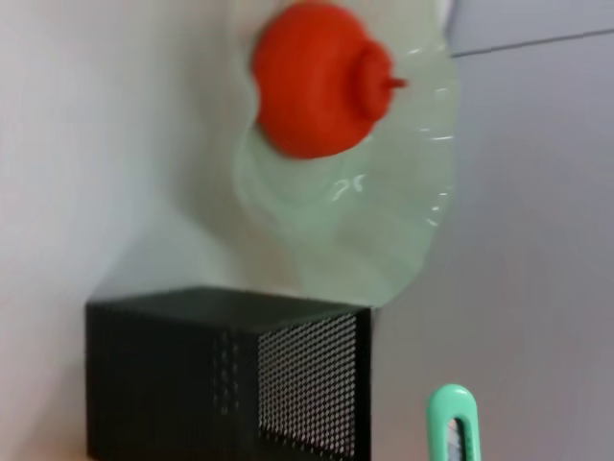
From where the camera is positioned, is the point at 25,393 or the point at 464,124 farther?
the point at 464,124

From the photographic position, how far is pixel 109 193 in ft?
0.896

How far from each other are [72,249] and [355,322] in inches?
5.12

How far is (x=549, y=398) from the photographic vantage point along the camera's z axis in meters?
0.367

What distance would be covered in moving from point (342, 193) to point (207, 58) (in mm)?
138

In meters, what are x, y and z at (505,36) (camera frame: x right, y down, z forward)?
(0.155, -0.158, 0.476)

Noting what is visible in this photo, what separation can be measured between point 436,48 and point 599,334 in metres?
0.213

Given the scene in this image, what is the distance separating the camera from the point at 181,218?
1.004 feet

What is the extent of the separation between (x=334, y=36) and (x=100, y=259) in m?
0.167

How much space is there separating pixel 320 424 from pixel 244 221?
0.414ft

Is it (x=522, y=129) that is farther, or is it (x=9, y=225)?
(x=522, y=129)

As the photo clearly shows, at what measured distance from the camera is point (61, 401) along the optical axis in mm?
259

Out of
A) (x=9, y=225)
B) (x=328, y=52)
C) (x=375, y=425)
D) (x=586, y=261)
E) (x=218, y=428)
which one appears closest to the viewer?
(x=218, y=428)

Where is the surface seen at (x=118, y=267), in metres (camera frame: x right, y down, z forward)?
(-0.093, 0.017, 0.278)

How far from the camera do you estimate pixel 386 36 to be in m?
0.386

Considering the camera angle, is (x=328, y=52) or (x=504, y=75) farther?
(x=504, y=75)

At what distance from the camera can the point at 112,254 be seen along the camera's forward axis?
27.6cm

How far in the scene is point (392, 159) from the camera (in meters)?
0.420

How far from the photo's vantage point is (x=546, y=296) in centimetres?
38.6

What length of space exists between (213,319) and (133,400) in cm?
5.5

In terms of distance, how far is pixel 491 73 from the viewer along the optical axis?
0.470 m

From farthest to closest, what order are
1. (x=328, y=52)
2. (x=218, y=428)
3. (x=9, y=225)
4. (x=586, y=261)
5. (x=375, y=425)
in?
(x=375, y=425), (x=586, y=261), (x=328, y=52), (x=9, y=225), (x=218, y=428)

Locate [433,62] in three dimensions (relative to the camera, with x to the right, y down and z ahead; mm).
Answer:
(83, -117, 405)
